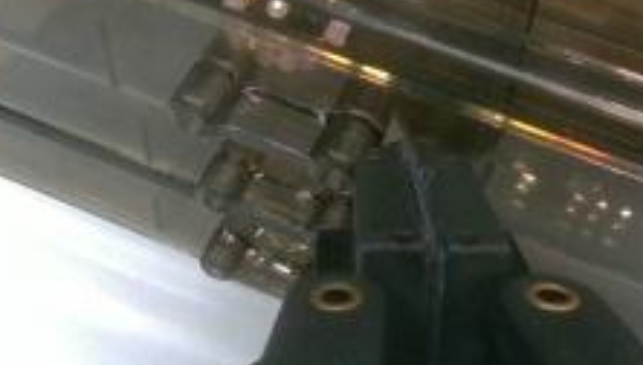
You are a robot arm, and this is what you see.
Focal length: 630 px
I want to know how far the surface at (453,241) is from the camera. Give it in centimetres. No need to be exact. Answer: Somewhere near 8 centimetres.
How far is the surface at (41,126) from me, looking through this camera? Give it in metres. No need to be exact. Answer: Maybe 0.16 metres.
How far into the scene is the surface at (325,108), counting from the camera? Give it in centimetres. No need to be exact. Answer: Roughly 10 centimetres from the viewpoint.
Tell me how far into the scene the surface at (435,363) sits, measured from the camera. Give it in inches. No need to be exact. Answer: The surface at (435,363) sits about 3 inches away.
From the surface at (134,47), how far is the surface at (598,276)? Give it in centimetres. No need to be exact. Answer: They're about 9 centimetres apart.
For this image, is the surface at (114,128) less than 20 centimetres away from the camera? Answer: Yep
